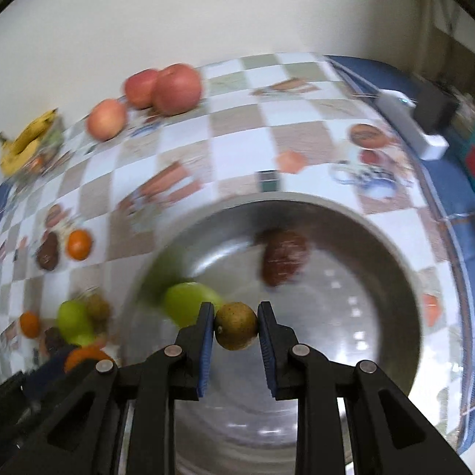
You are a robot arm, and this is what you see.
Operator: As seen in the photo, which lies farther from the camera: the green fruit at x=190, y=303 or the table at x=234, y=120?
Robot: The table
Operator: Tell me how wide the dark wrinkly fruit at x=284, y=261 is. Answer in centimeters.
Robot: 3.2 cm
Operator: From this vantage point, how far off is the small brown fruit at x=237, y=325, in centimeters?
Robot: 10.7 cm
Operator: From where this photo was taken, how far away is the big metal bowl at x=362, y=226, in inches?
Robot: 5.8 in
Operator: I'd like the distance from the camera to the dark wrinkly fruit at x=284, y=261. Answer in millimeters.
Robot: 155 mm
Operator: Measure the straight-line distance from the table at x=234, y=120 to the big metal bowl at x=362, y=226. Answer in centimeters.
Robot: 19.0 cm
